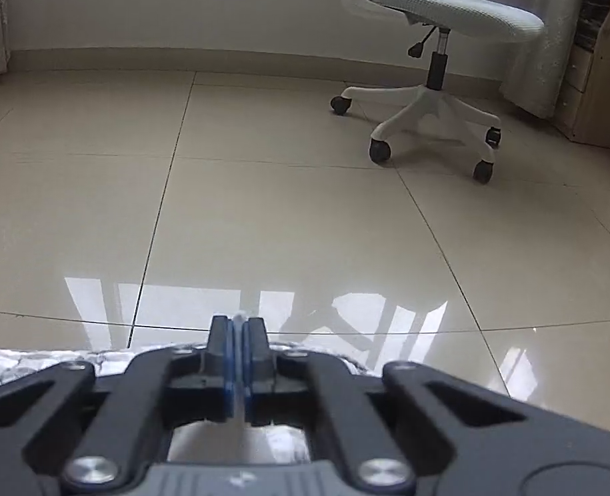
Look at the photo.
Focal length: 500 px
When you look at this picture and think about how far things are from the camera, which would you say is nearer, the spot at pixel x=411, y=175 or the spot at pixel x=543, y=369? spot at pixel x=543, y=369
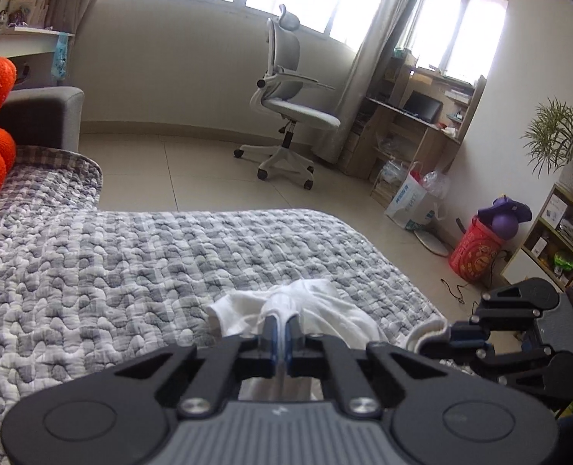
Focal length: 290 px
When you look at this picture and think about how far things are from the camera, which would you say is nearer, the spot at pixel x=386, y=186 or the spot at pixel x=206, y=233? spot at pixel x=206, y=233
